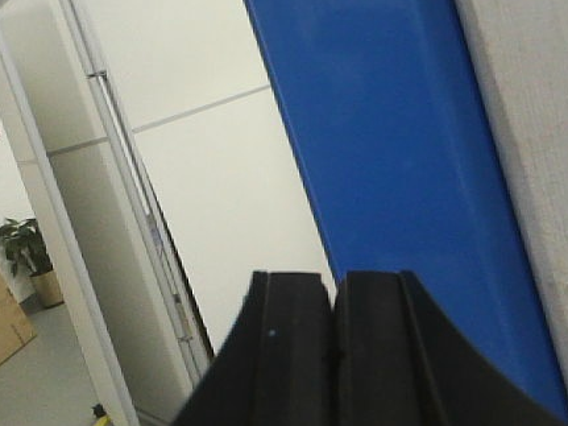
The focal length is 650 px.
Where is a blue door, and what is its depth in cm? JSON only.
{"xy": [370, 100], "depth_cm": 16.9}
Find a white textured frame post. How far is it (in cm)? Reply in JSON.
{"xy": [543, 116], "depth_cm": 17.3}
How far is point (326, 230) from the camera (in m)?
0.18
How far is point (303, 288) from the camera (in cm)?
11.0
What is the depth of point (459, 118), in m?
0.18
